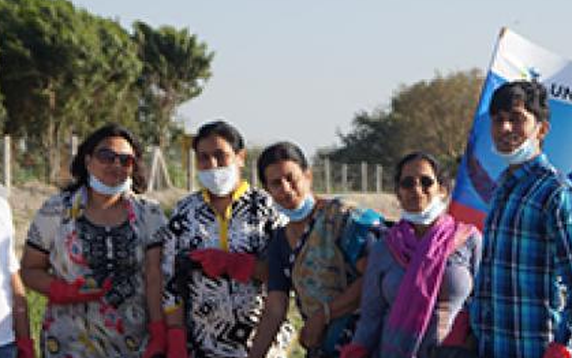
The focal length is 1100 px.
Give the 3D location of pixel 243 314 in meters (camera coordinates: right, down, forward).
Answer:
(-0.17, 0.53, 4.33)

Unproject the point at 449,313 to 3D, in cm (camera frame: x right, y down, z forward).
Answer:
(58, 48, 389)

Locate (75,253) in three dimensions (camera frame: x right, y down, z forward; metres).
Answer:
(-0.80, 0.29, 4.31)

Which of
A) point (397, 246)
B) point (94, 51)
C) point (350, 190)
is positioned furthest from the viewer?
point (350, 190)

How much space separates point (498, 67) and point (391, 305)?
313 cm

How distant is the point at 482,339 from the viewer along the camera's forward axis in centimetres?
372

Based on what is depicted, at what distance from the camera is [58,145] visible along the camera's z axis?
24.5m

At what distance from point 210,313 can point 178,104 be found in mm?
27743

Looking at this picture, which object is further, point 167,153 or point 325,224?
point 167,153

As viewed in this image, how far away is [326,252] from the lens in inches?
161

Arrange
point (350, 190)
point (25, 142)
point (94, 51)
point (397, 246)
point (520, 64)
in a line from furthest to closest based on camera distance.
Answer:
point (350, 190) > point (94, 51) > point (25, 142) > point (520, 64) > point (397, 246)

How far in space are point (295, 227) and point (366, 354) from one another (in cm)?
58

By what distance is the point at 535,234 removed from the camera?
141 inches

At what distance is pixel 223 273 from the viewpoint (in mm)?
4285

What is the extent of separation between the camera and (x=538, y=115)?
3.73 m

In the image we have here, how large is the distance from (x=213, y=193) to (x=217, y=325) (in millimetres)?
519

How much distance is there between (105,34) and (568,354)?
83.0 feet

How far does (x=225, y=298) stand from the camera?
4327mm

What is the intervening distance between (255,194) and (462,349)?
1.17 m

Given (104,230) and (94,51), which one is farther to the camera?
(94,51)

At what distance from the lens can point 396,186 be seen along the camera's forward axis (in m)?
4.00

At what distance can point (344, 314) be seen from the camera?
410 cm

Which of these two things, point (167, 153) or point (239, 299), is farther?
point (167, 153)
